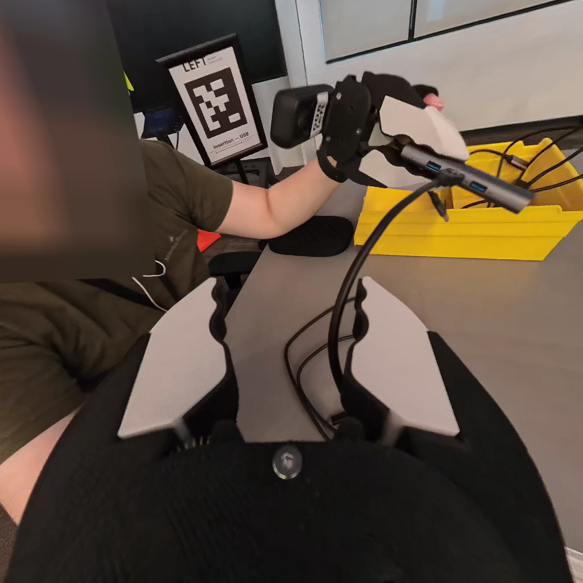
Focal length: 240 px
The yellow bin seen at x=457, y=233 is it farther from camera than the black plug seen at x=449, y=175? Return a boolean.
True
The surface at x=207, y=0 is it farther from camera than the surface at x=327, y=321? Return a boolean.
True
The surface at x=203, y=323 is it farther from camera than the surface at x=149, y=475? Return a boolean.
True
